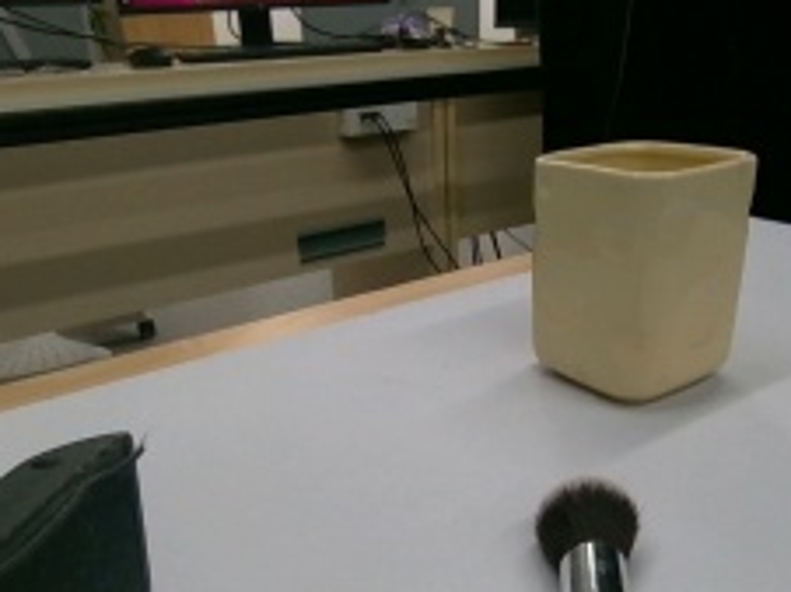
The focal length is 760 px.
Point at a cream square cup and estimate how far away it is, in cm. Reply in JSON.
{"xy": [642, 201], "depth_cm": 31.9}
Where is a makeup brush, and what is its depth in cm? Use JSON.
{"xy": [589, 516], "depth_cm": 25.0}
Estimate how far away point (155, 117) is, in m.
1.063
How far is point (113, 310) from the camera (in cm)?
144.1
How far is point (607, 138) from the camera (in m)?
1.420
